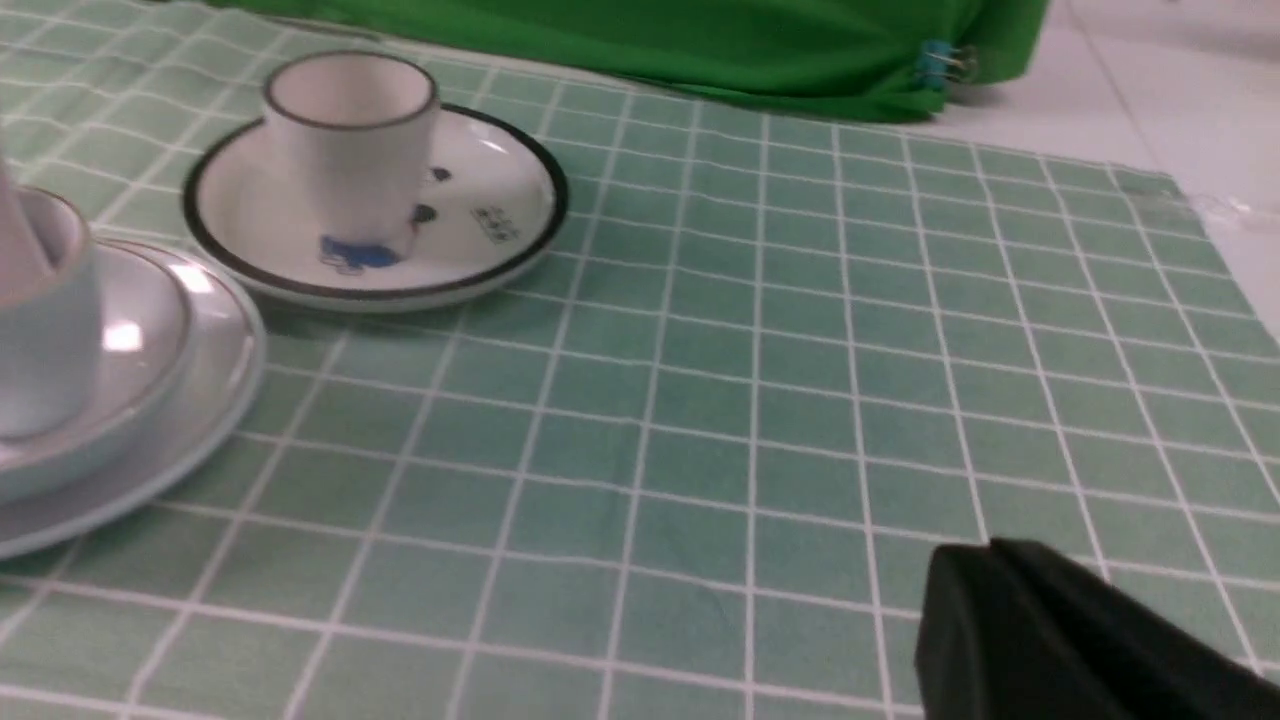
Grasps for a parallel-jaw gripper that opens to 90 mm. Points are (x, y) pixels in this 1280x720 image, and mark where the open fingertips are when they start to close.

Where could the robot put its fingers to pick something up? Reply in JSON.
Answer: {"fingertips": [[257, 154], [453, 149]]}

